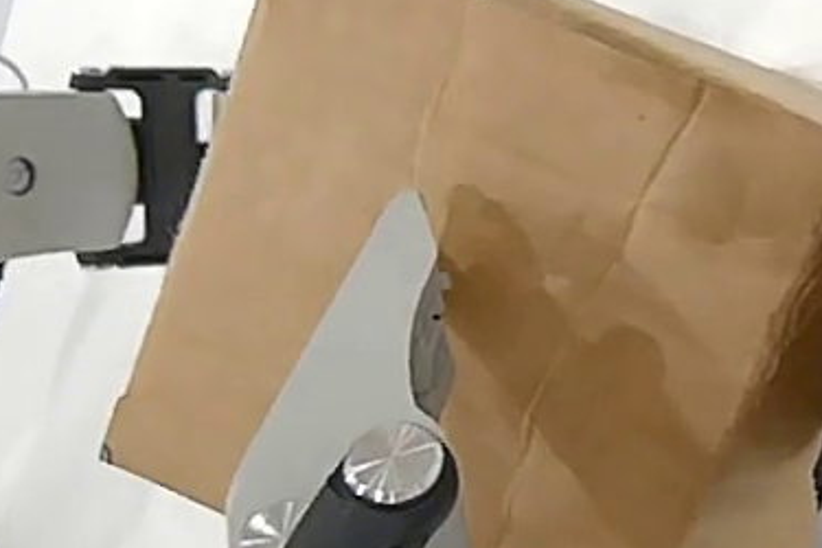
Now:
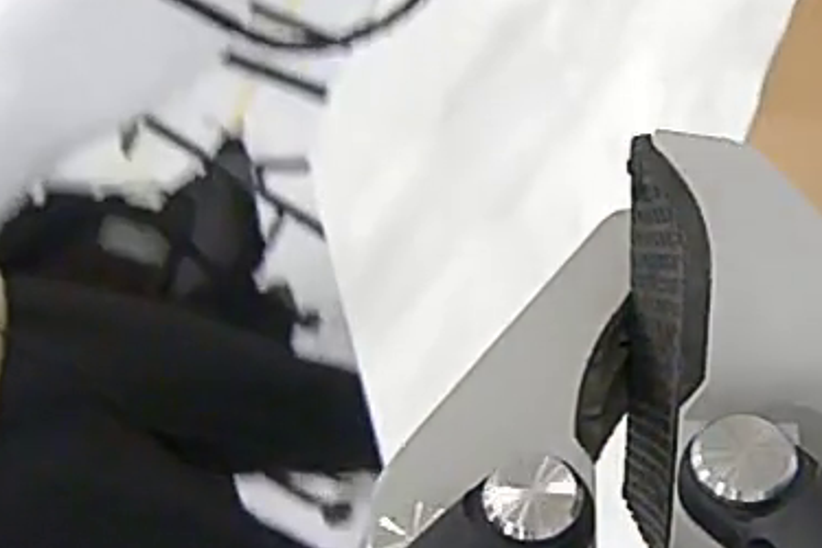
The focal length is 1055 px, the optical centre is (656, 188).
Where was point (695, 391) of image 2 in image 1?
moved
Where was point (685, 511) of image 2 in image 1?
on the gripper
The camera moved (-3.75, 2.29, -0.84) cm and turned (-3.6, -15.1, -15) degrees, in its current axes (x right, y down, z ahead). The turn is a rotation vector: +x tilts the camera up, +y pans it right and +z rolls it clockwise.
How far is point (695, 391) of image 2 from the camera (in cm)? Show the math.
In image 1: it moved, so can't triangulate
Depth ≈ 9.4 cm
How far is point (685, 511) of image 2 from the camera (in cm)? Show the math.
In image 1: it moves with the camera, so can't triangulate
Depth ≈ 8.2 cm
